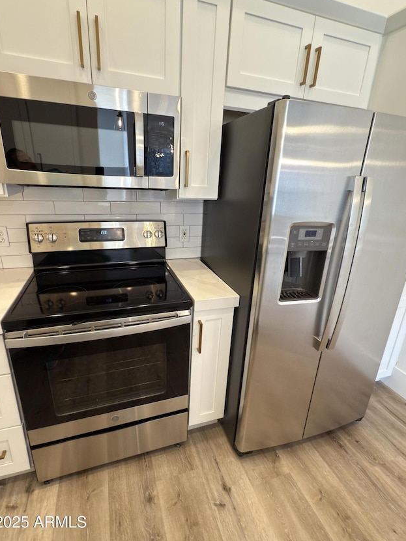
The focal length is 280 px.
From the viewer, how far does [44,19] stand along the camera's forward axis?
106 centimetres

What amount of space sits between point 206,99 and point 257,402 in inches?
59.1

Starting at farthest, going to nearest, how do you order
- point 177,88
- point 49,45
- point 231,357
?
point 231,357 → point 177,88 → point 49,45

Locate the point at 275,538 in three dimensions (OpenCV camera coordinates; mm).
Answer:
(316, 1163, 1229)

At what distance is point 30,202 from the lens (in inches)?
59.4

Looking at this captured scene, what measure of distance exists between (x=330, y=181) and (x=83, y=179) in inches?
41.3

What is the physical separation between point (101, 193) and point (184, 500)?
1.64m

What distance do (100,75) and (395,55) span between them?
1.49 m

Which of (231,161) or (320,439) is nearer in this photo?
(231,161)

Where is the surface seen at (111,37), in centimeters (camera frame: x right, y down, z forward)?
(-37, -95, 115)

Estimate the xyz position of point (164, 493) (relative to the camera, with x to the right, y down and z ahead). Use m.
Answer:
(-0.19, 1.08, 1.37)

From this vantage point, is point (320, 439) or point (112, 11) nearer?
point (112, 11)

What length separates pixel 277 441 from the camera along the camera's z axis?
157 centimetres

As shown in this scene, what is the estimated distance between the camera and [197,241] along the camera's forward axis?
6.25ft

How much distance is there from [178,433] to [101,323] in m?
0.82

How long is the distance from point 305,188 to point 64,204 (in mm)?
1262

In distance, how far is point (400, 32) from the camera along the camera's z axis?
4.73 feet

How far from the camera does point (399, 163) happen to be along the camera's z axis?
1211 millimetres

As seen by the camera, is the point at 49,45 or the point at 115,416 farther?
the point at 115,416

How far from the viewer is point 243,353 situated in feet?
4.56

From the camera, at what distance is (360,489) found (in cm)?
145

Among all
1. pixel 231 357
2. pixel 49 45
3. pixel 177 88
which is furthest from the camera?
pixel 231 357

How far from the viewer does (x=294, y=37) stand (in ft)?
4.52
